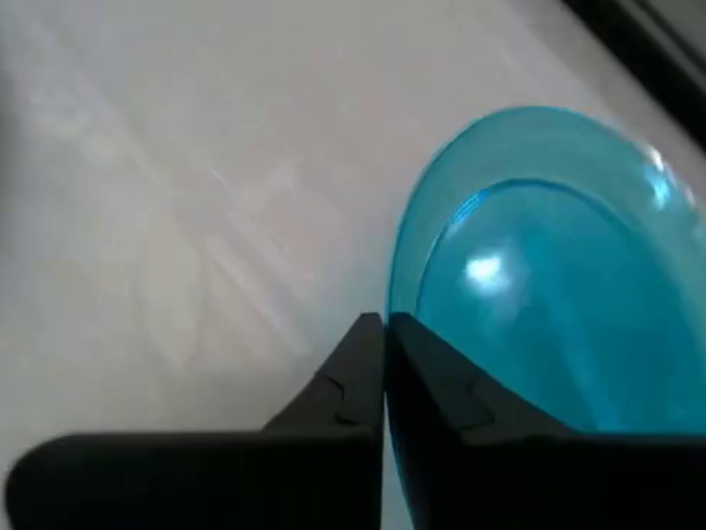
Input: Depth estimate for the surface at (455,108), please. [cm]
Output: Roughly 18.6 cm
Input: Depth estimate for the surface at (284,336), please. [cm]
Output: Roughly 14.2 cm
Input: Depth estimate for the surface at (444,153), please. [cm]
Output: Roughly 17.0 cm
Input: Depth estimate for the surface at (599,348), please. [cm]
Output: Roughly 16.4 cm
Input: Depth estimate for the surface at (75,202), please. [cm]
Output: Roughly 13.8 cm
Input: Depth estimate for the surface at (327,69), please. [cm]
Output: Roughly 17.6 cm
